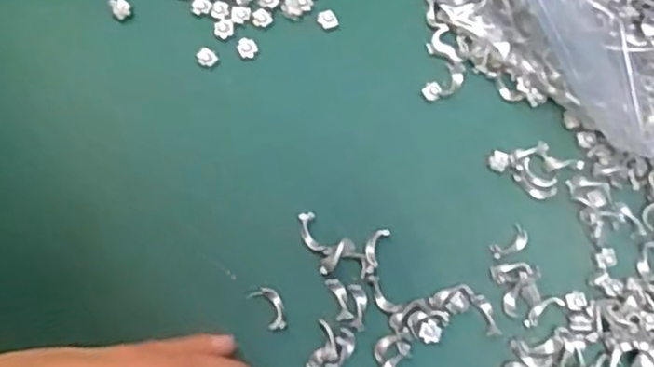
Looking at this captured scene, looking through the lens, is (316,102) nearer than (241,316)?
No

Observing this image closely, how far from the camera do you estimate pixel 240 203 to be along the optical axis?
316 millimetres

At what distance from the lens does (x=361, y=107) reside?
1.085 feet

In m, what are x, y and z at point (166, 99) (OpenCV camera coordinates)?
(-0.077, -0.041, 0.329)

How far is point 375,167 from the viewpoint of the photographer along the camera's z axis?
32.2cm

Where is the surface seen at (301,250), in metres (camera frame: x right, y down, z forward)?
(-0.012, 0.030, 0.309)

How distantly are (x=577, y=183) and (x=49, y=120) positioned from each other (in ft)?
0.826

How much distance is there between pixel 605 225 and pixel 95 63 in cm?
25.4

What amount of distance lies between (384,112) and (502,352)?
0.123 metres

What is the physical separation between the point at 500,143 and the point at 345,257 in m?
0.094

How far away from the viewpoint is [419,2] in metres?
0.349

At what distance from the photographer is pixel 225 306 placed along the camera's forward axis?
30.1 cm

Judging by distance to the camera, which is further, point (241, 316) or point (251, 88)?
point (251, 88)

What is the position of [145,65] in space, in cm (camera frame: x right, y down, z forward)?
(-8.8, -5.7, 33.2)

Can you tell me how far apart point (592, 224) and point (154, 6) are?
0.777 feet

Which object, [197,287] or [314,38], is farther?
[314,38]

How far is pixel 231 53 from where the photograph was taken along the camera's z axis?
0.337m

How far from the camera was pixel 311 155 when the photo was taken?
1.058ft

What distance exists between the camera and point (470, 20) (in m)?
0.338

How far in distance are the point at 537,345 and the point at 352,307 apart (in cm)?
8.3

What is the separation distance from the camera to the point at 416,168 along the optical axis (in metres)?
0.323
